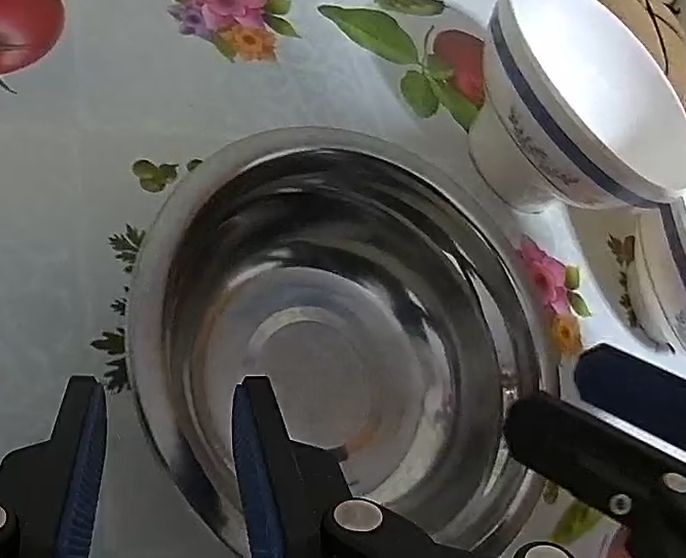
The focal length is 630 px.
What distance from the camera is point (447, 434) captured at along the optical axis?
196 millimetres

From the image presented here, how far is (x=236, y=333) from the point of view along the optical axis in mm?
181

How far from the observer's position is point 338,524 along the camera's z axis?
80 mm

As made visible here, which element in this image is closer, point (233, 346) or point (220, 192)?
point (220, 192)

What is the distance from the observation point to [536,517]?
8.44 inches

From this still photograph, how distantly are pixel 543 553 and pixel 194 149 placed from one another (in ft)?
0.55

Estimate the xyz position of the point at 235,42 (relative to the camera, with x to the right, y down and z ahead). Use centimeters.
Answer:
(-3.9, -9.3, 23.4)

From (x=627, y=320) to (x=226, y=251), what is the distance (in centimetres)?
21.4

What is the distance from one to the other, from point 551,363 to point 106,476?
0.13 metres

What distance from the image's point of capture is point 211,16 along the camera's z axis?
0.23 metres

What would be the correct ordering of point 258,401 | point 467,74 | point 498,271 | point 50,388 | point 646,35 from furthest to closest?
point 646,35 > point 467,74 > point 498,271 > point 50,388 > point 258,401

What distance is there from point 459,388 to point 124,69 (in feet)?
0.51

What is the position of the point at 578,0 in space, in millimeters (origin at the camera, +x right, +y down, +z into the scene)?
(117, -123, 261)

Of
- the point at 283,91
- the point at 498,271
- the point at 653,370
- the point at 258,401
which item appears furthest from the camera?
the point at 283,91

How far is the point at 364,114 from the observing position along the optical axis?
25.1 cm

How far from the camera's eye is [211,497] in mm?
120

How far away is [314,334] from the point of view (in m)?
0.20

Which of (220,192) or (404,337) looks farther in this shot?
(404,337)

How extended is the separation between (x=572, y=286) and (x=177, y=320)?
7.60 inches

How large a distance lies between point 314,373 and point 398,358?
32 mm

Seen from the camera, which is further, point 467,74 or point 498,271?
point 467,74

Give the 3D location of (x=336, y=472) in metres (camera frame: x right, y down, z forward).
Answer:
(0.000, 0.029, 0.095)

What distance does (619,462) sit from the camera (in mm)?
132
